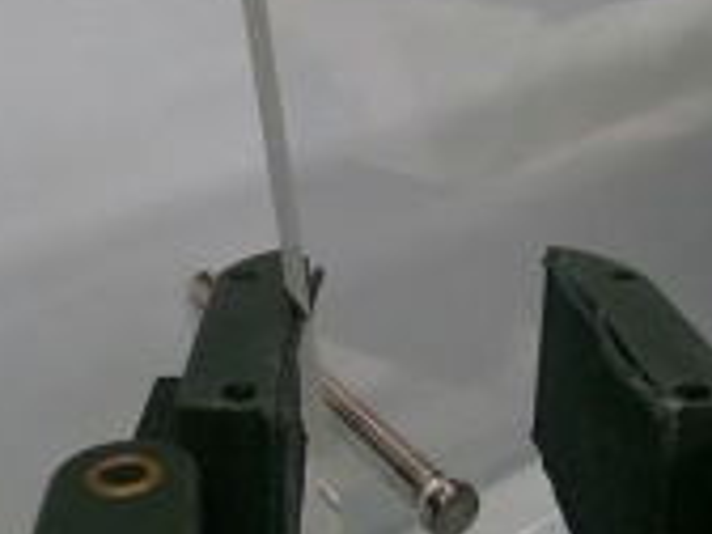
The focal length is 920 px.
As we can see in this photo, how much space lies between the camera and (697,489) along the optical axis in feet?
0.25

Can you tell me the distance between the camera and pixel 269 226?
17.4cm

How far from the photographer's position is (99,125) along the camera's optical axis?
0.18 metres

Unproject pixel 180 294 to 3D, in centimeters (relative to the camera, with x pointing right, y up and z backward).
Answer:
(-3.1, -0.5, -16.2)

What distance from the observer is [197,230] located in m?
0.17

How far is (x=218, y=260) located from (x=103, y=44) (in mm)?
60

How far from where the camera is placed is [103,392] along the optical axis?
0.15 m

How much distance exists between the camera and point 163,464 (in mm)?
71

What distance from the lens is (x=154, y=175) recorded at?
0.18m

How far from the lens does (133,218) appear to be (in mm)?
169

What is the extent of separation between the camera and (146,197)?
0.566 feet

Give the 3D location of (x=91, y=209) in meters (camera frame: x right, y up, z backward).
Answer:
(-0.049, 0.011, -0.168)

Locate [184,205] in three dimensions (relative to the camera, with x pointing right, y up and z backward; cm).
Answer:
(-3.2, 1.2, -17.3)
